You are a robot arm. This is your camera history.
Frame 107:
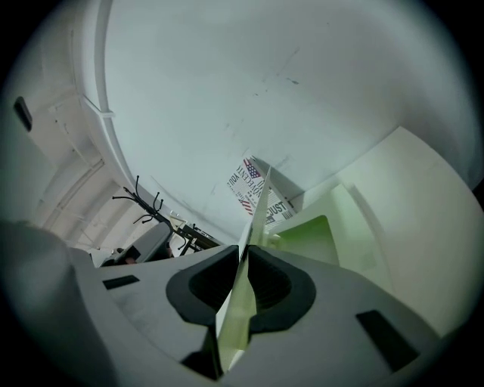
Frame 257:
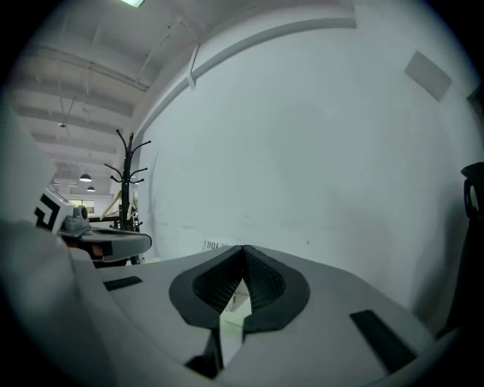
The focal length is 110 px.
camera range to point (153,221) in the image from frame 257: 779 mm.
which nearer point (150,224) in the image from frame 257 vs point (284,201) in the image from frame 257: Point (284,201) in the image from frame 257.
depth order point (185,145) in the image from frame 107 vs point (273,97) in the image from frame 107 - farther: Point (185,145) in the image from frame 107.
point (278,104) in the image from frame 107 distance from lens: 233 mm.
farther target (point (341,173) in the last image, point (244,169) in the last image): Point (244,169) in the last image.
